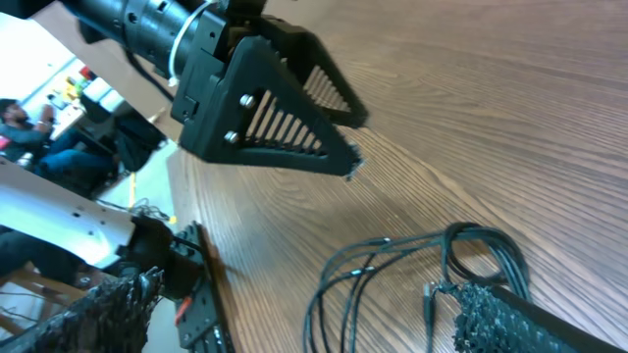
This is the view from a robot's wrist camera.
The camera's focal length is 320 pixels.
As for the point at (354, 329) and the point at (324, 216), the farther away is the point at (324, 216).
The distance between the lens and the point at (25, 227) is 35.9 cm.
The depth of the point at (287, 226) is 51.9 cm.
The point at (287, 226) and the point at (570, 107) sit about 41.4 cm from each other.
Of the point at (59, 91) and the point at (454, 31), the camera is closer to the point at (454, 31).
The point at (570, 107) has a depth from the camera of 38.7 cm.
